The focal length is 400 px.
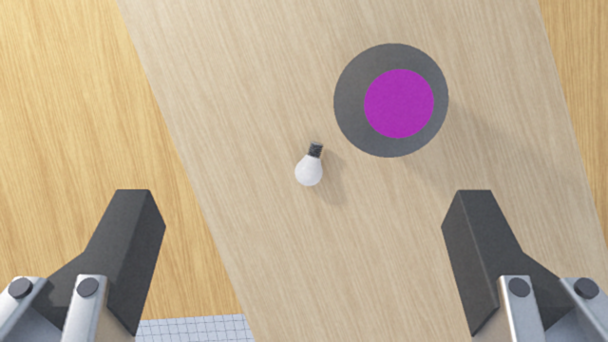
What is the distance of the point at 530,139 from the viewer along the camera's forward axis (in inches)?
14.78

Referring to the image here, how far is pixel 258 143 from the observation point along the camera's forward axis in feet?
1.363

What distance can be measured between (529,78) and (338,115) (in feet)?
0.748

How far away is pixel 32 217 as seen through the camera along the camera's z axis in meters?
0.473

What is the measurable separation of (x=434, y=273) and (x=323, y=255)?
115 millimetres

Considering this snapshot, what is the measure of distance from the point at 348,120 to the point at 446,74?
0.191m

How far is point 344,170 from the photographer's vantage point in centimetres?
40.7

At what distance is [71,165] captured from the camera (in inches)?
17.83

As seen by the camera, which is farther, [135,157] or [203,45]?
[135,157]

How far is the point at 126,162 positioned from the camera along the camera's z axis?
44.2 centimetres

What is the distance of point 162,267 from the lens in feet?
1.506

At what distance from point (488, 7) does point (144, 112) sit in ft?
1.155

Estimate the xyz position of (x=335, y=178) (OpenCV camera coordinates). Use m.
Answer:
(0.032, 0.007, 0.410)

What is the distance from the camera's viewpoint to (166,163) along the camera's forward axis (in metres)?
0.435

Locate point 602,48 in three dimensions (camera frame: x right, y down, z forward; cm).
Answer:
(26.2, -10.7, 35.3)

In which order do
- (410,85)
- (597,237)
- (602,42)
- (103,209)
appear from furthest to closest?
(103,209) > (597,237) > (602,42) > (410,85)

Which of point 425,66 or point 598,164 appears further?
point 598,164
